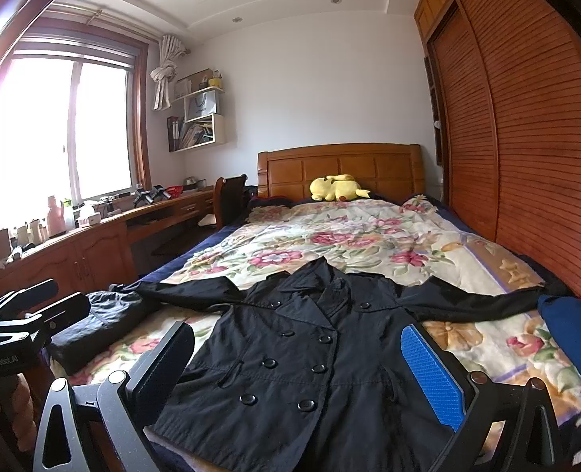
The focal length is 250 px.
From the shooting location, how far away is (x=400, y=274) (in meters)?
0.689

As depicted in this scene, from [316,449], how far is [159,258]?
5.309ft

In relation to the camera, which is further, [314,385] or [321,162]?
[321,162]

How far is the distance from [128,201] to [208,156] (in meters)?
0.953

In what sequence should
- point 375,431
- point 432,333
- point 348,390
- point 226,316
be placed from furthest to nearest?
point 226,316
point 432,333
point 348,390
point 375,431

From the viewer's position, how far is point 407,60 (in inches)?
61.14

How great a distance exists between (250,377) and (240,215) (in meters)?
1.453

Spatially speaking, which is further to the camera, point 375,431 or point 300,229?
point 300,229

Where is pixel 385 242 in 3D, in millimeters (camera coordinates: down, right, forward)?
(25, 383, 948)

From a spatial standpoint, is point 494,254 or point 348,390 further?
point 494,254

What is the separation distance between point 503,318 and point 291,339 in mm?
484

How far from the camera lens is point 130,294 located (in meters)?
0.564

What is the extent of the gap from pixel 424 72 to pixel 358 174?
1.156m

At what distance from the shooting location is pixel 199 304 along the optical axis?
1.902 feet

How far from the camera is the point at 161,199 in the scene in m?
1.697

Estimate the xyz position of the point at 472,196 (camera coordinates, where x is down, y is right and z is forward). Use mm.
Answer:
(-237, 993, 1086)

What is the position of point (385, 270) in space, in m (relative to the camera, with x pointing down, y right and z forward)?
(0.106, 0.295, 0.727)

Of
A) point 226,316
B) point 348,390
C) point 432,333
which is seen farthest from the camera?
point 226,316

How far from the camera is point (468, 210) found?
1149mm

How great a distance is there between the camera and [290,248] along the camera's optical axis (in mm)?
1048

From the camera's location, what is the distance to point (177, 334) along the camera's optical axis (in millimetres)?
96

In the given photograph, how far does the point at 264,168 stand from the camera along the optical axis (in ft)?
6.806

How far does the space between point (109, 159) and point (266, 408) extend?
201.4cm
